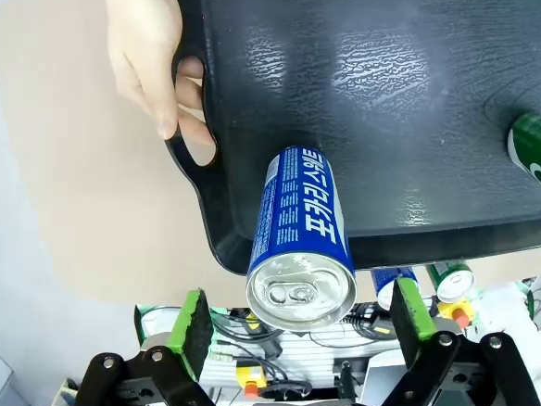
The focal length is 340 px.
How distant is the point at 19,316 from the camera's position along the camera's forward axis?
2.23 m

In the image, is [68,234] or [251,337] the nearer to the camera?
[68,234]

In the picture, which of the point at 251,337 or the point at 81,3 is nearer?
the point at 81,3

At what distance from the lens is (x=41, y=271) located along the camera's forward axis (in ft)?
6.23

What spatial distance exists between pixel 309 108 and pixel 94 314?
7.707 feet

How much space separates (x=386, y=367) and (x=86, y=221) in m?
0.79

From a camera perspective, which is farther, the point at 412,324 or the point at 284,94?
the point at 284,94

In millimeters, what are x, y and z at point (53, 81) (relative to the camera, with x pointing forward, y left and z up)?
(406, 327, 182)

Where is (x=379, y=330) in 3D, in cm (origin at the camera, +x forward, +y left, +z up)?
(73.4, -25.9, -30.5)

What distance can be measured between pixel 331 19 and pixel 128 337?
7.997 ft

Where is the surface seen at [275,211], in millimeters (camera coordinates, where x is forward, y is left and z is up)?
(180, -3, -5)

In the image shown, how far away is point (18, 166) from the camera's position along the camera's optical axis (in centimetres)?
48.0

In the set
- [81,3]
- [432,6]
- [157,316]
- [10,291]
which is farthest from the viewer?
[10,291]

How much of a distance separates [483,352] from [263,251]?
0.319ft

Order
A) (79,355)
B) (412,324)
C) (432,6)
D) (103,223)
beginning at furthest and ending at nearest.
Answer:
(79,355), (103,223), (432,6), (412,324)

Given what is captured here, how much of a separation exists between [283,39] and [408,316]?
0.21 m

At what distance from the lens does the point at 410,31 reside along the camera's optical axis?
22.0cm

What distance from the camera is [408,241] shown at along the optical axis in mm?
303

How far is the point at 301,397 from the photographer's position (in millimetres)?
916

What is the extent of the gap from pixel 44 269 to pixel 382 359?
2130 millimetres

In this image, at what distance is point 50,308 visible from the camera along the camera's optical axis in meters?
2.09

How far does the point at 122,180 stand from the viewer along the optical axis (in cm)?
47.7

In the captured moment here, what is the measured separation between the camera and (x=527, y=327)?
56.2 centimetres
